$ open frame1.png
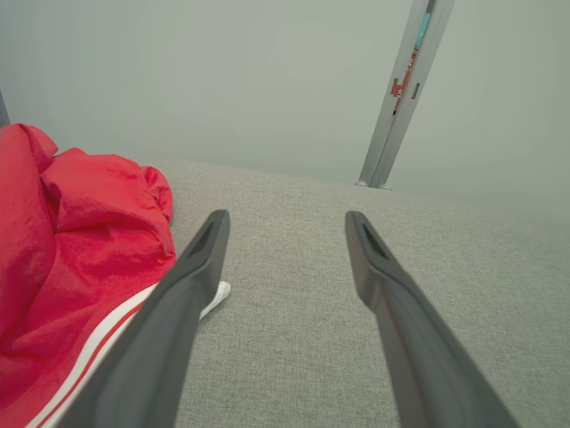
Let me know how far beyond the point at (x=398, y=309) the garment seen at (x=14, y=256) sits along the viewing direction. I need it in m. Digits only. 0.090
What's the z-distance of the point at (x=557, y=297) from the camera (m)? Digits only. 0.301
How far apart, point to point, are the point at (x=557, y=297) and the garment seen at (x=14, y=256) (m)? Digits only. 0.468
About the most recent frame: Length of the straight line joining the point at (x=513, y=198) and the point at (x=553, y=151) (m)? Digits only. 0.141
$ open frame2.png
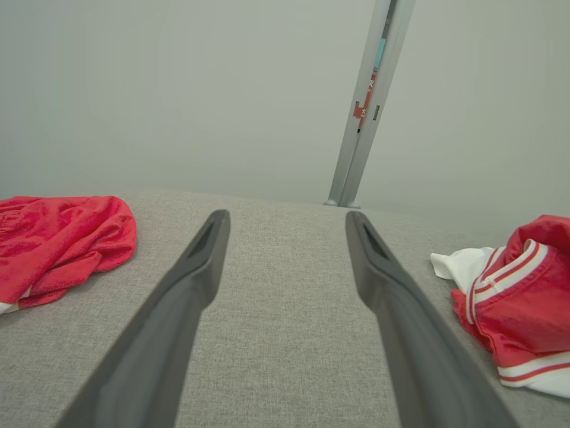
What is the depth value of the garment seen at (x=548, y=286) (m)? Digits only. 0.243
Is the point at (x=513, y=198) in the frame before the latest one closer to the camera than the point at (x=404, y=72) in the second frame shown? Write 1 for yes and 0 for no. 0
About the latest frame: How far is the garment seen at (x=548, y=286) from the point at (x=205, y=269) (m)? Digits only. 0.296
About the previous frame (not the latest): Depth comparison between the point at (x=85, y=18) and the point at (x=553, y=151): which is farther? point at (x=553, y=151)
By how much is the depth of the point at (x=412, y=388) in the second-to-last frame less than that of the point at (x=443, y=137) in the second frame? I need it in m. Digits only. 0.661
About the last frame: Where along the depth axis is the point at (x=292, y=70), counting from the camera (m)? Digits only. 0.629
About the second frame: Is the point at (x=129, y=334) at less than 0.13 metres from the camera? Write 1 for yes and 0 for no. 1
